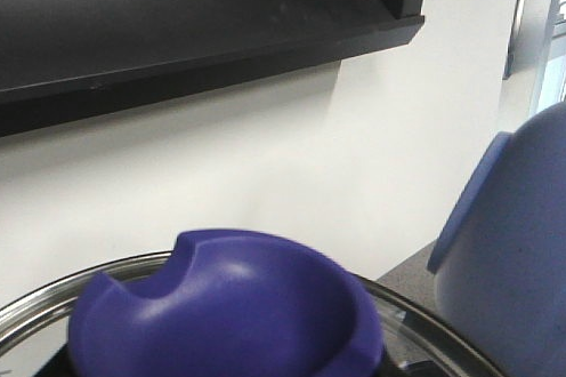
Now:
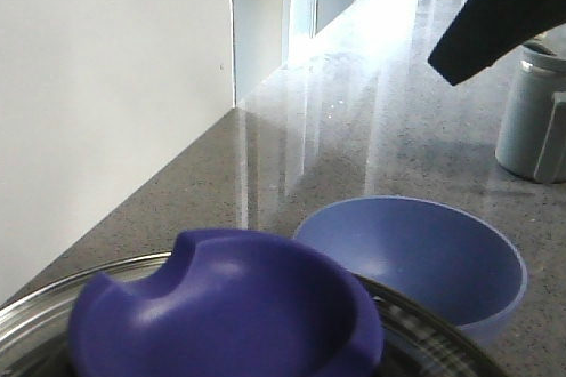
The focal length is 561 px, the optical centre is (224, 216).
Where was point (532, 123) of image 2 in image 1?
out of view
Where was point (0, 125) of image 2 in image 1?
[324, 213]
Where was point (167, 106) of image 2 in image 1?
[428, 207]
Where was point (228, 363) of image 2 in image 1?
moved
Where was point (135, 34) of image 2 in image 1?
[418, 152]
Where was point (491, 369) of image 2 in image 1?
moved
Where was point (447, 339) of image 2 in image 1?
moved
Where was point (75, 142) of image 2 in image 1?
[362, 229]
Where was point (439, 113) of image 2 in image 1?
out of view
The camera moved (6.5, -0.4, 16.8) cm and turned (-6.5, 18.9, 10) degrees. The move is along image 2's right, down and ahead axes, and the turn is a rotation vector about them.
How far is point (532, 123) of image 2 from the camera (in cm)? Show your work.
Same point in image 1: out of view, so can't triangulate
Estimated depth ≈ 56.2 cm
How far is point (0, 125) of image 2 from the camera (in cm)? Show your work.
Same point in image 1: (324, 213)
Lens distortion: small
Corrected for the turn = (324, 213) rotated by (6.5, -18.9, -10) degrees = (130, 148)
Parallax in x = 130 − 0 = 130 px
Pixels from centre = 130 − 224 = -94 px
Depth = (focal length × move right − pixels from centre × move ahead) ÷ parallax = (561 × 6.5 − (-94) × 16.8) ÷ 130 = (3646.5 − (-1579.2)) ÷ 130 = 5225.7 ÷ 130 = 40.2 cm
